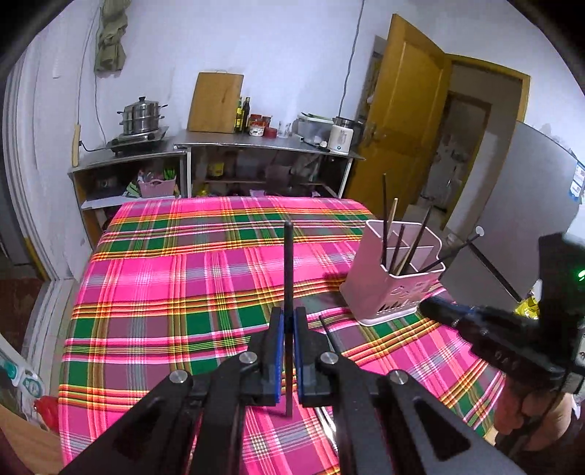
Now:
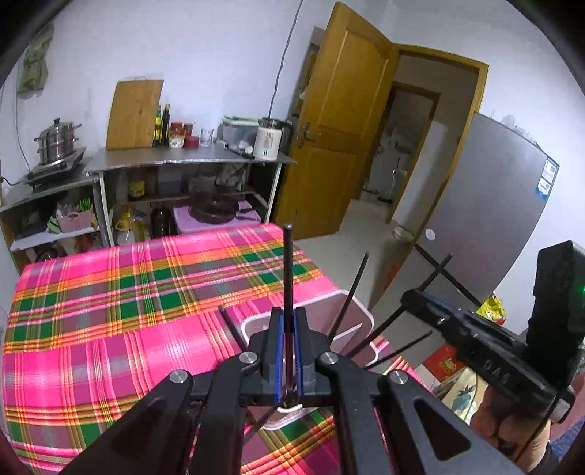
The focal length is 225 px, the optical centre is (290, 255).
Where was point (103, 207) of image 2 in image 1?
[187, 178]
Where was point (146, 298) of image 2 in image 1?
[262, 230]
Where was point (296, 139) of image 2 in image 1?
[365, 139]
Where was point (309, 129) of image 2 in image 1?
[376, 130]
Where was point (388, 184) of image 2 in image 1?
[443, 193]
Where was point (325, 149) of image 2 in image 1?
[389, 151]
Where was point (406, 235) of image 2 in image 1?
[458, 242]
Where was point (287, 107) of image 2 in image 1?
[355, 110]
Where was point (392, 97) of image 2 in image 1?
[448, 106]
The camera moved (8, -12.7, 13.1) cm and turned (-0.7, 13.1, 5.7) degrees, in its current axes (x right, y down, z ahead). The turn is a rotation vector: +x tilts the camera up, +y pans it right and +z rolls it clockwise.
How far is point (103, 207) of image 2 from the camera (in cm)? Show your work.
Same point in image 1: (187, 178)
Lens distortion: too large to triangulate
Depth ≈ 80.3 cm
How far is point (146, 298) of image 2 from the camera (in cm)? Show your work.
Same point in image 1: (262, 230)
Lens distortion: too large to triangulate
Depth ≈ 33.9 cm
